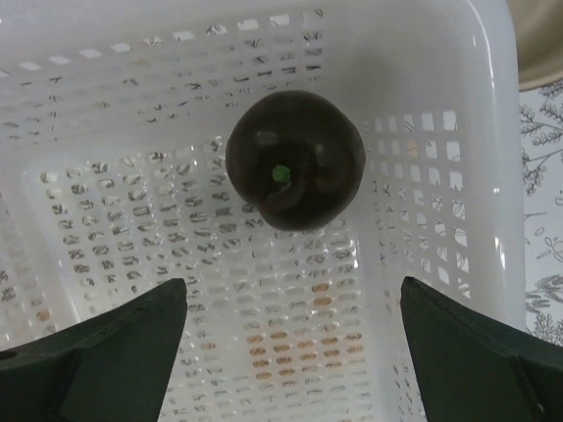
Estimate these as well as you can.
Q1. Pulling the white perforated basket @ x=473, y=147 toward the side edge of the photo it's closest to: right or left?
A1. right

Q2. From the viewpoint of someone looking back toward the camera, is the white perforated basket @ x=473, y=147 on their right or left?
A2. left

